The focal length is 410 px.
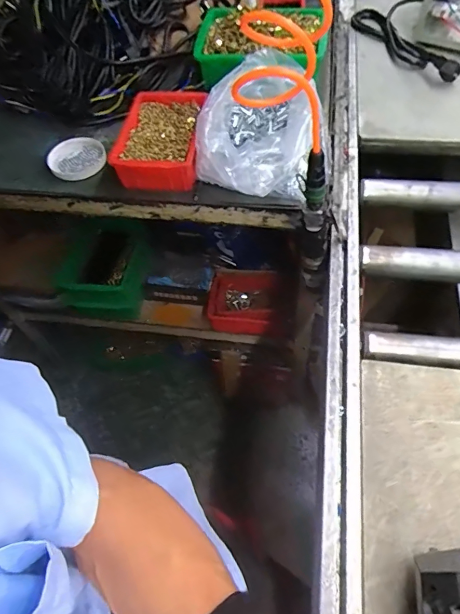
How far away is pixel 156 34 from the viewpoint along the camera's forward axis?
33.93 inches

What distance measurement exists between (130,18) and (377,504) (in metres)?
0.92

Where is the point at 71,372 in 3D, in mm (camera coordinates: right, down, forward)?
(-476, 196, 1244)

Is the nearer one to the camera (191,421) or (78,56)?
(78,56)

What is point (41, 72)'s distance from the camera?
795 millimetres

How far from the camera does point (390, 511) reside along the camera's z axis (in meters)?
0.42

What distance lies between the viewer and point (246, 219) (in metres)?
0.68

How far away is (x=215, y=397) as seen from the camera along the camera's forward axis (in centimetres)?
129.1

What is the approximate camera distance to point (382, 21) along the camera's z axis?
0.96m

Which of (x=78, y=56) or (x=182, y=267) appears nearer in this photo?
(x=78, y=56)

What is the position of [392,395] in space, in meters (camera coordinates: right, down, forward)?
(0.193, 0.105, 0.493)

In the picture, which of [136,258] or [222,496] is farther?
[222,496]

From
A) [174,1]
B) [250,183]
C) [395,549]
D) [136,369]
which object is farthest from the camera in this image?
[136,369]

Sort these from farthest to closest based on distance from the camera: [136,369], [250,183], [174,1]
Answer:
[136,369] > [174,1] > [250,183]

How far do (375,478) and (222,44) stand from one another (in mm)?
784

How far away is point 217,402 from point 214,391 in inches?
1.47

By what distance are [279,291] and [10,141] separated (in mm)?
604

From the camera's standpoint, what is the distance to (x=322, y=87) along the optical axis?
2.733 ft

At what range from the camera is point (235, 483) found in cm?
117.1

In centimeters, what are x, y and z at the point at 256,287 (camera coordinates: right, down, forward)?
(6.3, -4.8, 100.3)

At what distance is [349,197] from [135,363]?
35.88 inches

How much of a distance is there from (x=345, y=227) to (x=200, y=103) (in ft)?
1.10

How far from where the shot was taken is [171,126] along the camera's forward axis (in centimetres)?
72.9
